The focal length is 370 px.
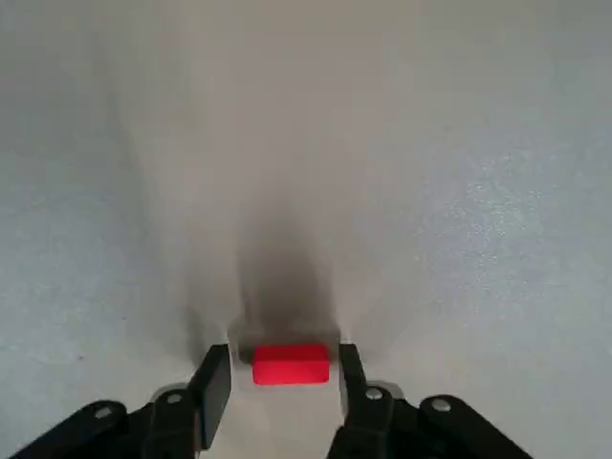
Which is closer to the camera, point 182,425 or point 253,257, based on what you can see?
point 182,425

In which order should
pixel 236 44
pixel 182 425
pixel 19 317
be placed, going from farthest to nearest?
1. pixel 19 317
2. pixel 236 44
3. pixel 182 425

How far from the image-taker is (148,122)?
0.461ft

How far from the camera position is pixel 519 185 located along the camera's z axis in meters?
0.149

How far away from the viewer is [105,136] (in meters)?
0.141

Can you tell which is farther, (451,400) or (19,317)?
(19,317)

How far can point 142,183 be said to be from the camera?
0.476ft

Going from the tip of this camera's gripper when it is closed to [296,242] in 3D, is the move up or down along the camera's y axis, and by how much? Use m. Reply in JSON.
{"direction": "up", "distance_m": 0.050}

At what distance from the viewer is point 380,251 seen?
153 mm

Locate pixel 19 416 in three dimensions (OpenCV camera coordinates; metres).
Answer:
(-0.129, 0.083, 0.165)

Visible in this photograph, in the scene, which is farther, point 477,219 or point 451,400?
point 477,219

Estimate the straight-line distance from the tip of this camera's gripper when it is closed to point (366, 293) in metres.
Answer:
0.044

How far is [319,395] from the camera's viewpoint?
6.57 inches

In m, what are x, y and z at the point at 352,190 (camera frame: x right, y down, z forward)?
(0.018, -0.016, 0.148)

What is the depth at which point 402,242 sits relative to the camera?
0.501 feet

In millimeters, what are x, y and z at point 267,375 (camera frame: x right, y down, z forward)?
(-16, 59, 151)

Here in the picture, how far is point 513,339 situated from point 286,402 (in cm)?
10.5

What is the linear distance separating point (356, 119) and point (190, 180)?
0.069m

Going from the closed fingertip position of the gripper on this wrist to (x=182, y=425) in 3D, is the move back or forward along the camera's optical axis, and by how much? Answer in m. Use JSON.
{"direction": "back", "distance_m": 0.061}

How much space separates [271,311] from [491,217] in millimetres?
99

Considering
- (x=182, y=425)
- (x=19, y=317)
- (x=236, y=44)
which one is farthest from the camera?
(x=19, y=317)

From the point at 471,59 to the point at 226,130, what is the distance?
3.81 inches

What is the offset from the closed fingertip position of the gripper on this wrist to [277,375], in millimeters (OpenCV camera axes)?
(-4, 4, -5)

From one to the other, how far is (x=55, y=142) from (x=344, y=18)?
11.9cm

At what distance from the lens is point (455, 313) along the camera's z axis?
0.160 meters

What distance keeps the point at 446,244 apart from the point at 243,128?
0.094 m

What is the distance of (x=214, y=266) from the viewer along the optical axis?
0.502ft
